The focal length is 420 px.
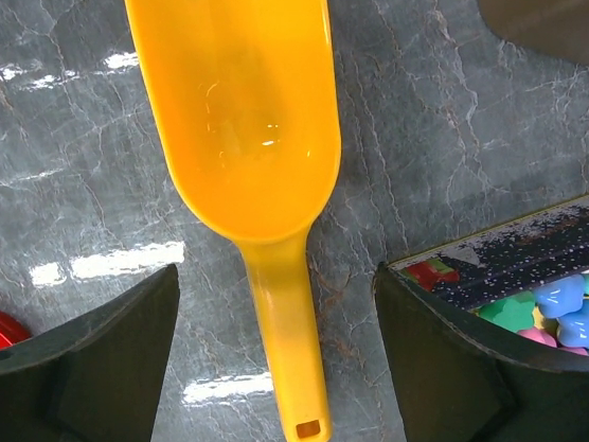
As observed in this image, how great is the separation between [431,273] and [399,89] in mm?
78

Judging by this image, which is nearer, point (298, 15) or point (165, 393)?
point (298, 15)

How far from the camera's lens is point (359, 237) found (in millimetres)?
190

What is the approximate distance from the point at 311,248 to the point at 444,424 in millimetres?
107

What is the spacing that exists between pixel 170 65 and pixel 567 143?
0.560 feet

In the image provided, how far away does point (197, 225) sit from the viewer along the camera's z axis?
184 millimetres

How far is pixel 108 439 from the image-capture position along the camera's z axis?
0.089 meters

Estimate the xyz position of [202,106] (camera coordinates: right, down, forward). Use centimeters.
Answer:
(-3.4, -4.2, 15.2)

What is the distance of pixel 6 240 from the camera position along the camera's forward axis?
180mm

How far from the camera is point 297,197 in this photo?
148 mm

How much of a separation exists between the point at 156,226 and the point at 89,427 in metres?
0.112

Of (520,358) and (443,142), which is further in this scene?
(443,142)

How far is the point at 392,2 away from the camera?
6.60 inches

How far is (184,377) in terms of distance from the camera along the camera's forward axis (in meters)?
0.202

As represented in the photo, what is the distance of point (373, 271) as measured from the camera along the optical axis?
0.638 feet

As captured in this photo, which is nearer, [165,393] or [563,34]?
[563,34]

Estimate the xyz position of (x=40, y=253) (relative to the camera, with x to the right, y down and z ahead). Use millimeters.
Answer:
(-115, 15, 183)

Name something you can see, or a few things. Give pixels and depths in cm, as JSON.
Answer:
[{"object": "yellow scoop", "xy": [252, 113], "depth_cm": 16.0}]
